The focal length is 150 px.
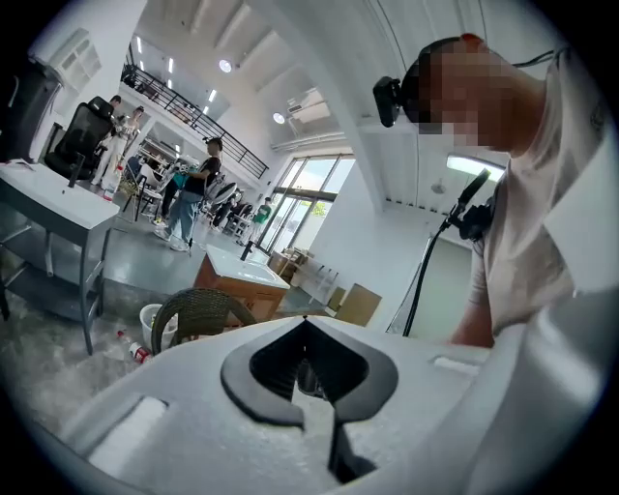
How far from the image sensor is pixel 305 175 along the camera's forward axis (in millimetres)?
5917

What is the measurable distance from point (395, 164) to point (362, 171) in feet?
1.863

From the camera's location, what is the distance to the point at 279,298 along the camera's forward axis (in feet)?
3.803

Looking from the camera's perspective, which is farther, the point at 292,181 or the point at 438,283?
the point at 292,181

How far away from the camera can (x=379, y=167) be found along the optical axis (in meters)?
2.259

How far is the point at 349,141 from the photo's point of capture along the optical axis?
176.9 cm

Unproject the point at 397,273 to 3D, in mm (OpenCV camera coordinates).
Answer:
(1812, 546, 2639)

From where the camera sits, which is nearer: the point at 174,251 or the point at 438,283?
the point at 174,251

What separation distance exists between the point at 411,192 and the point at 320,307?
9.513 feet

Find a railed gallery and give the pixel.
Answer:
(184, 105)

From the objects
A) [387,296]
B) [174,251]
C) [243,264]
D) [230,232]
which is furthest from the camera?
[230,232]

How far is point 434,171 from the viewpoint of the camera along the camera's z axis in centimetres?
164.1

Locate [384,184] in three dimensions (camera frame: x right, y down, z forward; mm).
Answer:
(1570, -1268, 2661)

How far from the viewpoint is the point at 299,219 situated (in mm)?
5180

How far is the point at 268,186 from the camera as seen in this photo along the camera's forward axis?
690.8 cm

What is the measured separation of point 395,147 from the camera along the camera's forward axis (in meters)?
1.705

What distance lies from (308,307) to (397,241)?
7.539ft

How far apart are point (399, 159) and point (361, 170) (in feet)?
2.163
